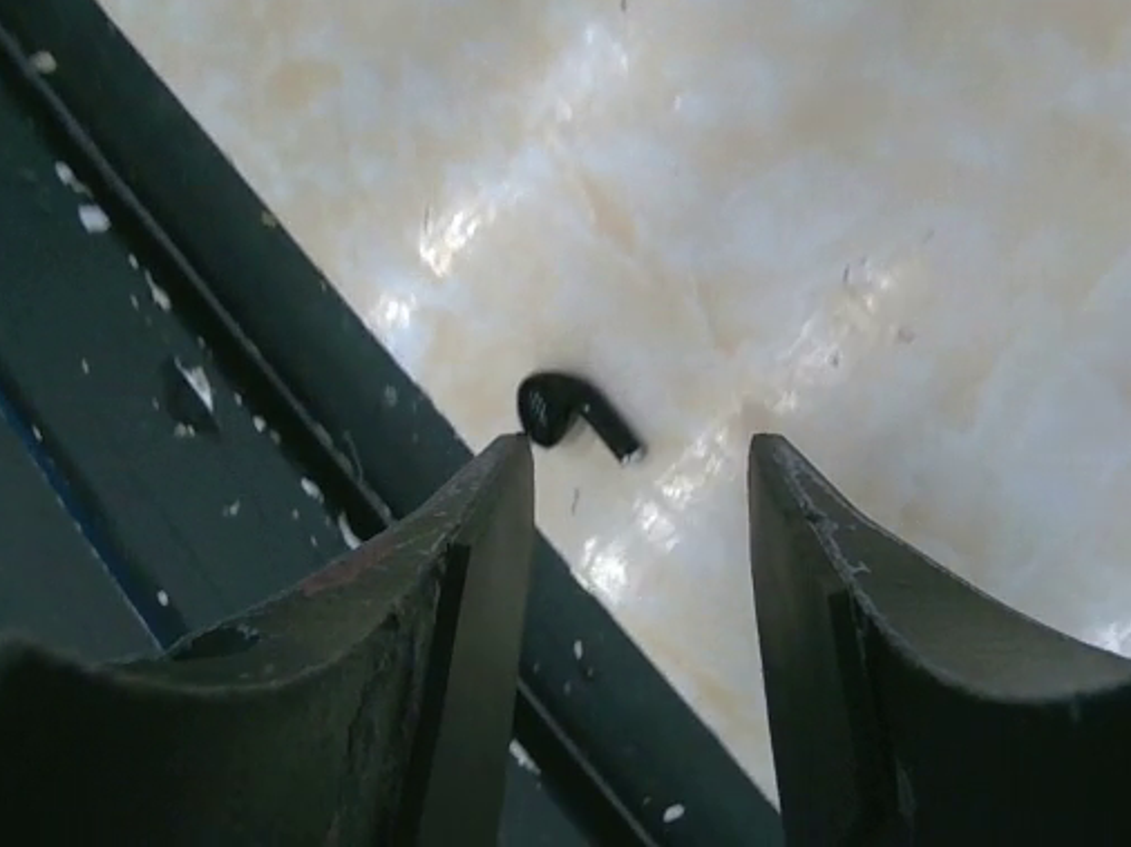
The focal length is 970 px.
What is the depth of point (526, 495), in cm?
13.1
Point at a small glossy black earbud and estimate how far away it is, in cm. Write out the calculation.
Position in the image: (557, 398)
Endpoints: (517, 401), (629, 425)
Size in the image = √((629 - 517)² + (425 - 401)²) = 115 px
True size ≈ 2.7 cm
Distance = focal length · true size / size in the image = 970 · 2.7 / 115 = 22.8 cm
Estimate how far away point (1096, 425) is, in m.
0.20
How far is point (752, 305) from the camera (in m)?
0.22
